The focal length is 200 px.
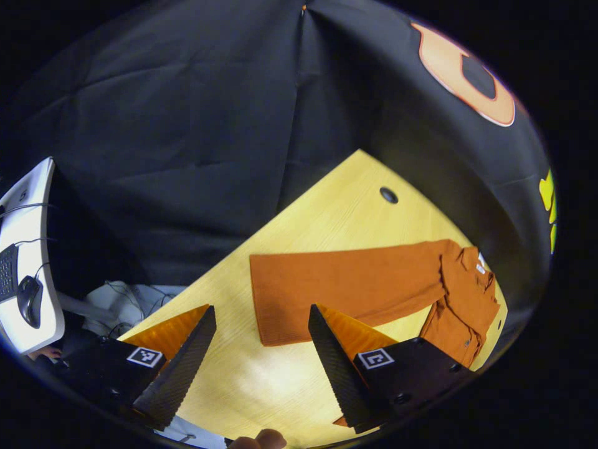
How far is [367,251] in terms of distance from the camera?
0.302 meters

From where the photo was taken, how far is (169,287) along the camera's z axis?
0.802m

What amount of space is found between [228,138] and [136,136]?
9.29 inches

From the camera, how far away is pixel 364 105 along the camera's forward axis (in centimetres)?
40.4

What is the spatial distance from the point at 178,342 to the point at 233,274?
0.504ft

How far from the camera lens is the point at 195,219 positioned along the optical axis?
0.639m

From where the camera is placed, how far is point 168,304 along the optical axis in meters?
0.177

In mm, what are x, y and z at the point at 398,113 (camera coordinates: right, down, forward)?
(251, -296, 363)

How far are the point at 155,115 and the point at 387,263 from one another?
56.6cm

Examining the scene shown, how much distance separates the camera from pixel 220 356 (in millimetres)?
160

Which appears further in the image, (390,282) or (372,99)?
(372,99)

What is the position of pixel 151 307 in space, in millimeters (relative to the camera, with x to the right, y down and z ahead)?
(-663, 444, 658)

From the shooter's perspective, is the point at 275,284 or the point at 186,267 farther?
the point at 186,267

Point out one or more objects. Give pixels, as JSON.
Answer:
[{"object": "side desk", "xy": [38, 249]}]

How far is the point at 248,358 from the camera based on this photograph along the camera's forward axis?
0.168 metres

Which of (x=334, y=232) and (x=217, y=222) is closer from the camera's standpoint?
(x=334, y=232)

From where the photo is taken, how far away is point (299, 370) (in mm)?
173

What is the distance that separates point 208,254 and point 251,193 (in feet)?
1.364
